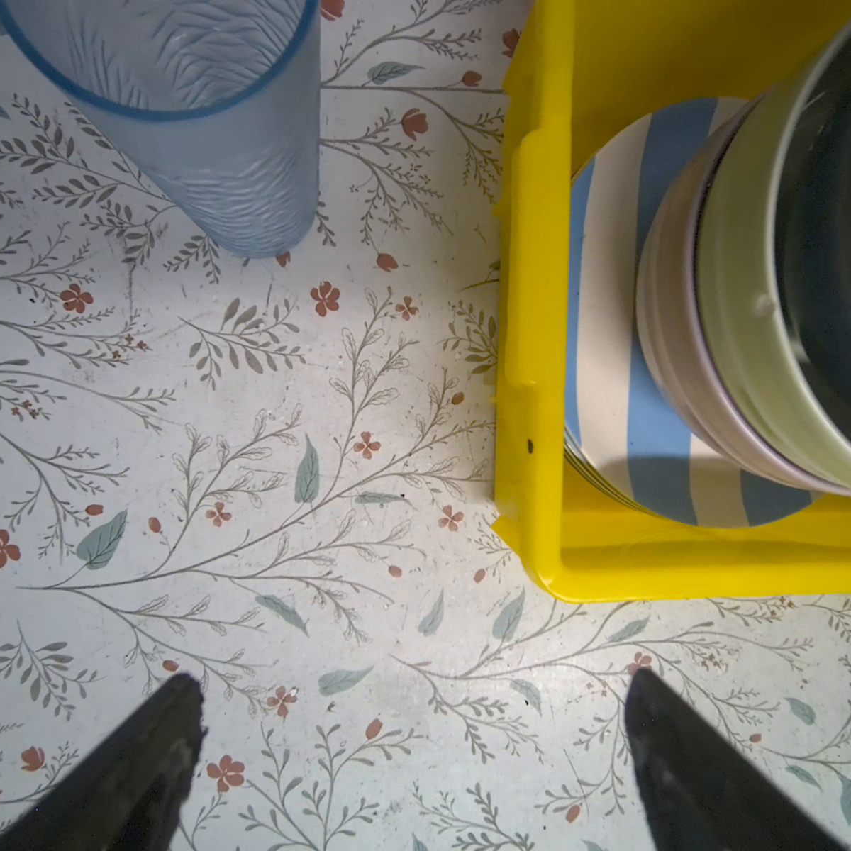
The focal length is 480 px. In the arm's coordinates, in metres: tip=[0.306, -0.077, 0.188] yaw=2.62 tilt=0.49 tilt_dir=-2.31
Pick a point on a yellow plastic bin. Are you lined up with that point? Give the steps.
Yellow plastic bin: pixel (532, 368)
Spot straight below the gripper: (366, 528)
Error right in the picture ≈ 0.058 m
Error up in the picture ≈ 0.072 m
Picture right, in the arm's axes = (cos(yaw), sin(yaw)) = (cos(2.62), sin(2.62)) = (-0.867, 0.498)
Picture up, in the arm's axes = (-sin(yaw), cos(yaw)) = (-0.498, -0.867)
Move = error right × picture right + error up × picture up = 0.058 × (-0.867, 0.498) + 0.072 × (-0.498, -0.867) = (-0.086, -0.034) m
Goal = tip + move = (0.306, -0.077) + (-0.086, -0.034) = (0.220, -0.111) m
Distance to move = √((-0.086)² + (-0.034)²) = 0.092 m
Lined up (within 0.02 m)? 0.092 ≥ 0.02, so no
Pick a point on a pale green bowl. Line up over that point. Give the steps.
Pale green bowl: pixel (746, 293)
Spot straight below the gripper: (366, 528)
Error right in the picture ≈ 0.109 m
Error up in the picture ≈ 0.089 m
Picture right, in the arm's axes = (cos(yaw), sin(yaw)) = (cos(2.62), sin(2.62)) = (-0.867, 0.498)
Picture up, in the arm's axes = (-sin(yaw), cos(yaw)) = (-0.498, -0.867)
Move = error right × picture right + error up × picture up = 0.109 × (-0.867, 0.498) + 0.089 × (-0.498, -0.867) = (-0.139, -0.023) m
Goal = tip + move = (0.306, -0.077) + (-0.139, -0.023) = (0.167, -0.100) m
Distance to move = √((-0.139)² + (-0.023)²) = 0.141 m
Lined up already (within 0.02 m)? 0.141 ≥ 0.02, so no
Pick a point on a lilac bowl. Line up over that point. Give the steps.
Lilac bowl: pixel (671, 332)
Spot straight below the gripper: (366, 528)
Error right in the picture ≈ 0.112 m
Error up in the picture ≈ 0.085 m
Picture right, in the arm's axes = (cos(yaw), sin(yaw)) = (cos(2.62), sin(2.62)) = (-0.867, 0.498)
Picture up, in the arm's axes = (-sin(yaw), cos(yaw)) = (-0.498, -0.867)
Move = error right × picture right + error up × picture up = 0.112 × (-0.867, 0.498) + 0.085 × (-0.498, -0.867) = (-0.139, -0.018) m
Goal = tip + move = (0.306, -0.077) + (-0.139, -0.018) = (0.167, -0.095) m
Distance to move = √((-0.139)² + (-0.018)²) = 0.140 m
Lined up already (within 0.02 m)? 0.140 ≥ 0.02, so no
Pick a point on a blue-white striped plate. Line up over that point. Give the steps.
Blue-white striped plate: pixel (613, 368)
Spot straight below the gripper: (366, 528)
Error right in the picture ≈ 0.121 m
Error up in the picture ≈ 0.080 m
Picture right, in the arm's axes = (cos(yaw), sin(yaw)) = (cos(2.62), sin(2.62)) = (-0.867, 0.498)
Picture up, in the arm's axes = (-sin(yaw), cos(yaw)) = (-0.498, -0.867)
Move = error right × picture right + error up × picture up = 0.121 × (-0.867, 0.498) + 0.080 × (-0.498, -0.867) = (-0.145, -0.009) m
Goal = tip + move = (0.306, -0.077) + (-0.145, -0.009) = (0.161, -0.086) m
Distance to move = √((-0.145)² + (-0.009)²) = 0.145 m
Lined up already (within 0.02 m)? 0.145 ≥ 0.02, so no
